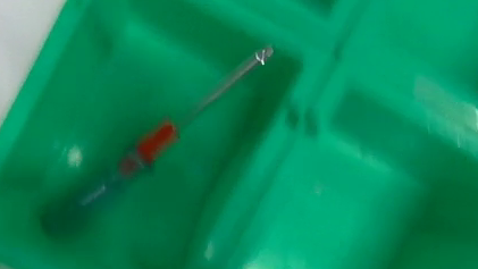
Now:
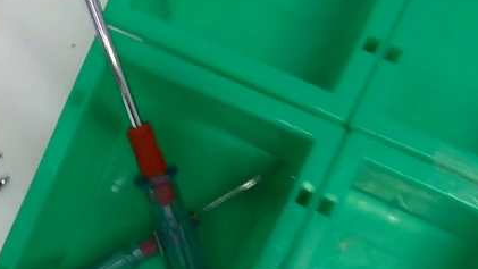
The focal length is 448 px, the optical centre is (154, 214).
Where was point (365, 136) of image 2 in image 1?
[352, 65]
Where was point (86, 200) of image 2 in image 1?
[71, 122]
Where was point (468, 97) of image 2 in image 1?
[442, 50]
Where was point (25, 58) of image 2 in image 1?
out of view
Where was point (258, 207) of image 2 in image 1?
[239, 142]
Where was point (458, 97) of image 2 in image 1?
[433, 49]
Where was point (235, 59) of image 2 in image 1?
out of view
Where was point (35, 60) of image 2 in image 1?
out of view
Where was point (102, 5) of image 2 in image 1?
out of view
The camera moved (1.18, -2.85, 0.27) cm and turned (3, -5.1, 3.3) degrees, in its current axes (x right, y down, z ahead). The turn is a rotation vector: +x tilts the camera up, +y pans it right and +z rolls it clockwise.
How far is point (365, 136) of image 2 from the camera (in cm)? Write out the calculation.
Match in image 1: (352, 65)
Lens distortion: small
With the camera's turn undone = (352, 65) rotated by (-3, 5.1, -3.3) degrees = (389, 72)
Parallax in y = 72 − 136 = -64 px
Pixels from centre = 72 − 214 = -142 px
Depth = (focal length × move down − pixels from centre × move ahead) ÷ parallax = (448 × (-2.85) − (-142) × 0.27) ÷ (-64) = (-1276.8 − (-38.34)) ÷ (-64) = -1238.46 ÷ (-64) = 19.4 cm
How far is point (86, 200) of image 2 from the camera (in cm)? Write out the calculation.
Match in image 1: (71, 122)
Lens distortion: small
With the camera's turn undone = (71, 122) rotated by (-3, 5.1, -3.3) degrees = (108, 151)
Parallax in y = 151 − 200 = -49 px
Pixels from centre = 151 − 214 = -63 px
Depth = (focal length × move down − pixels from centre × move ahead) ÷ parallax = (448 × (-2.85) − (-63) × 0.27) ÷ (-49) = (-1276.8 − (-17.01)) ÷ (-49) = -1259.79 ÷ (-49) = 25.7 cm
